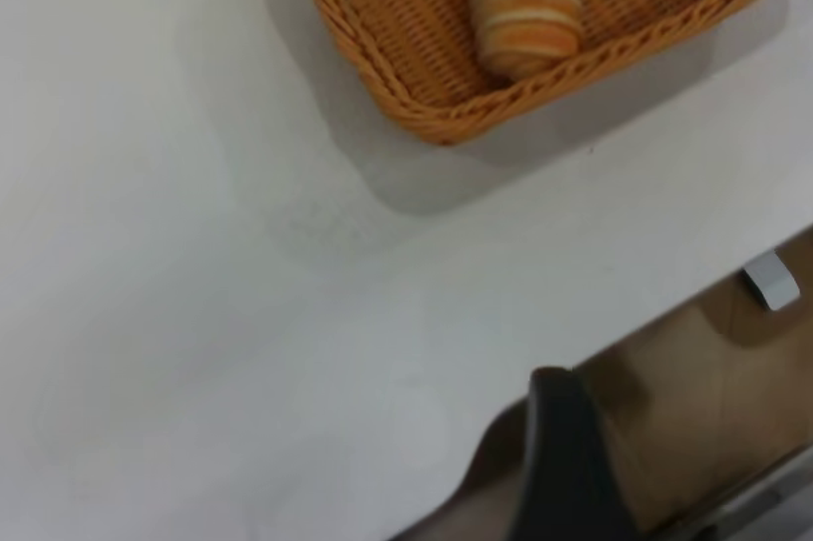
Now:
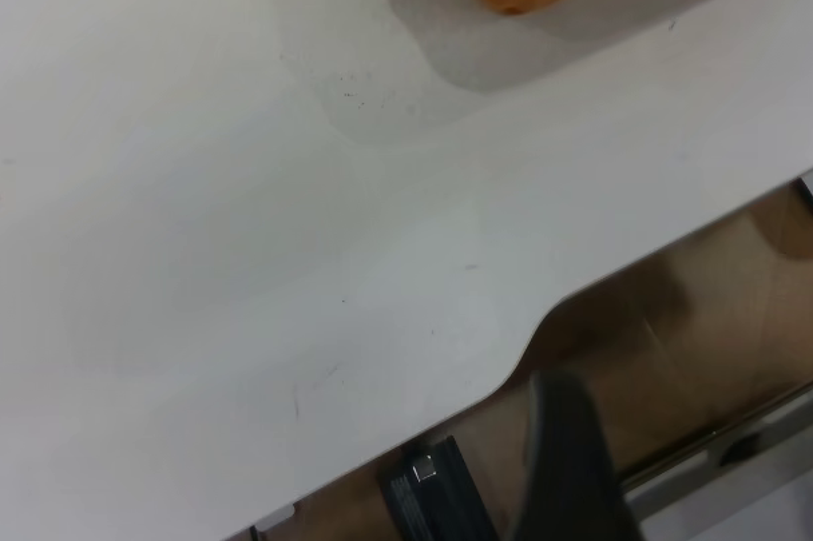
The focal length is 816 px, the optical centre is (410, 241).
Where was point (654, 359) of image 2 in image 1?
[617, 453]
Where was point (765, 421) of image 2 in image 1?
[725, 510]
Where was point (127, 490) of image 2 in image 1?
out of view
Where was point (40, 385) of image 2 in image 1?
out of view
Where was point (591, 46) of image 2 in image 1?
[519, 170]
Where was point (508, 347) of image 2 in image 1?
[457, 460]
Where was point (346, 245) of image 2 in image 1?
[298, 367]
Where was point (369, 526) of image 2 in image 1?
out of view
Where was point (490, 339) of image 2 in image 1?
[439, 453]
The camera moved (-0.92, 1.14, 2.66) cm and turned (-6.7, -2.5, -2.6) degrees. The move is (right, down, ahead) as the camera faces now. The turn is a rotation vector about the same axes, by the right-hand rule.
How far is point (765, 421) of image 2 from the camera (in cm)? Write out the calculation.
Match in image 1: (725, 510)
Lens distortion: small
With the camera's turn undone = (725, 510) rotated by (6.7, 2.5, 2.6) degrees = (745, 426)
Shift in x = 745 − 765 = -20 px
Pixels from centre = 745 − 410 = 335 px
Depth = (focal length × move right − pixels from centre × move ahead) ÷ shift = (816 × (-0.92) − 335 × 2.66) ÷ (-20) = (-750.72 − 891.1) ÷ (-20) = -1641.82 ÷ (-20) = 82.1 cm
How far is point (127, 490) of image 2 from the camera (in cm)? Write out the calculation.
Match in image 1: out of view, so can't triangulate
Estimated depth ≈ 38.5 cm
